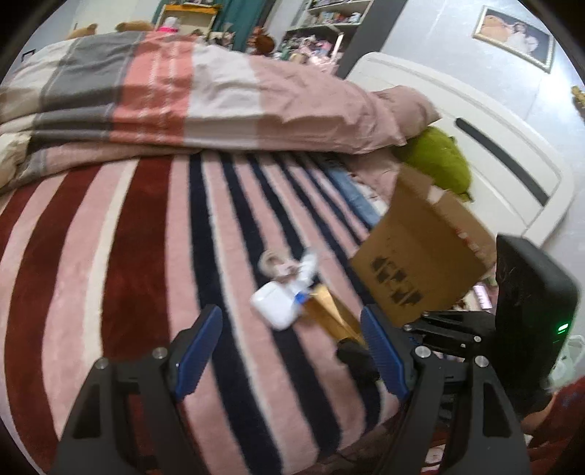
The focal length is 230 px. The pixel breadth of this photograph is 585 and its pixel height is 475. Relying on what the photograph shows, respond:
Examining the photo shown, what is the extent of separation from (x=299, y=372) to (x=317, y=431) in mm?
67

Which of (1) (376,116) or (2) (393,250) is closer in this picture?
(2) (393,250)

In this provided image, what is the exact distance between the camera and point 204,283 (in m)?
0.230

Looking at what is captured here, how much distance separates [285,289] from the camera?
0.252 metres

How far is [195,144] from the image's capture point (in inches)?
15.22

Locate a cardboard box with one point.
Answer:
[417, 256]

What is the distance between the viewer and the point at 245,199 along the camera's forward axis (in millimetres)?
368

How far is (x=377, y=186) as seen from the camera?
0.596 m

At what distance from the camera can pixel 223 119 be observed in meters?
0.384

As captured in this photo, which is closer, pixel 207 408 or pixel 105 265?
pixel 207 408

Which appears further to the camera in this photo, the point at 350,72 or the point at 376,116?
the point at 350,72

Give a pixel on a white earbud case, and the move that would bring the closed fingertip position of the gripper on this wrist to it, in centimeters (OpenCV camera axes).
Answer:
[276, 305], offset (-1.6, 2.7, 10.1)

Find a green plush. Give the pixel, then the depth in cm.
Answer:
(439, 157), 61.1 cm

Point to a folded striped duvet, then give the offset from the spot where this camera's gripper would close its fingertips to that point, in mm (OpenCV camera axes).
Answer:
(183,95), offset (-220, -345, 210)

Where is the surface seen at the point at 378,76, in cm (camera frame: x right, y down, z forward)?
(52.1, -102.6, 98.4)

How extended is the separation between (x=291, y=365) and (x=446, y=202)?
1.170 ft

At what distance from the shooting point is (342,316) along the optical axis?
0.189m

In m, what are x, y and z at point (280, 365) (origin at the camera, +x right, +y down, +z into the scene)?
(-0.011, 0.117, 0.199)

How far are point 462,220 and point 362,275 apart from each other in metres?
0.206

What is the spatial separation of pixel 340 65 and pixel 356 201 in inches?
51.11

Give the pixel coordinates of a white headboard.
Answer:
[486, 146]

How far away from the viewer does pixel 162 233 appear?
0.821 feet
